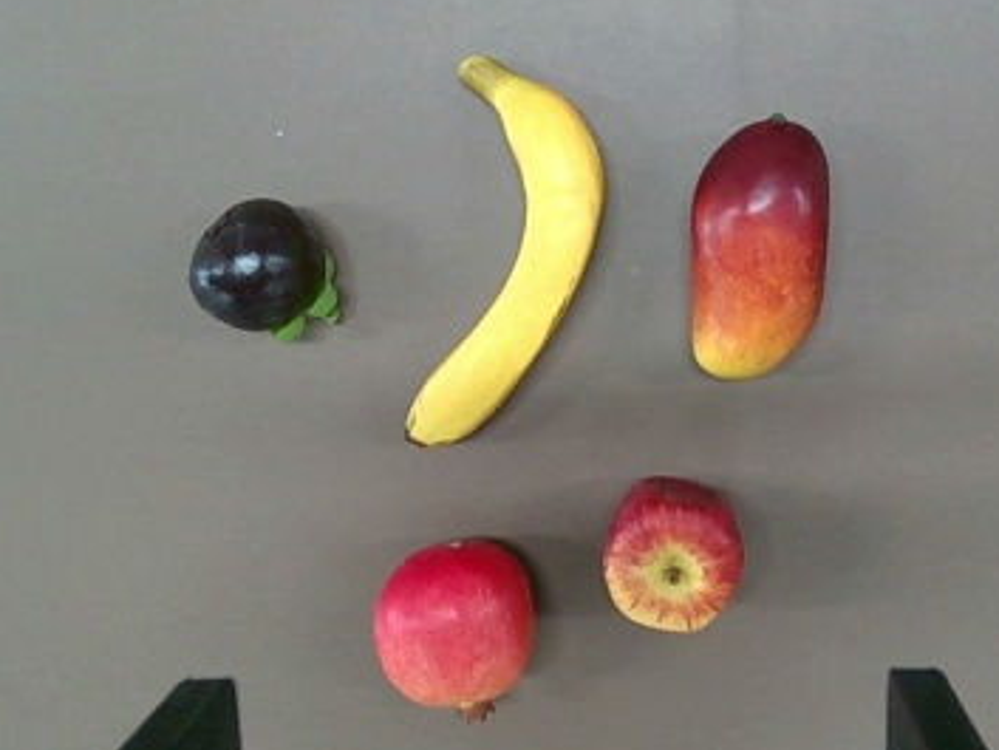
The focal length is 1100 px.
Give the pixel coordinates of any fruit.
<457, 626>

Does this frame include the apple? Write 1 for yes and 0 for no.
1

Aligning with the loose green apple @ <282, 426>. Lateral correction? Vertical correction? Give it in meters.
I can't tell, because I don't see any loose green apple.

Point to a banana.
<522, 261>

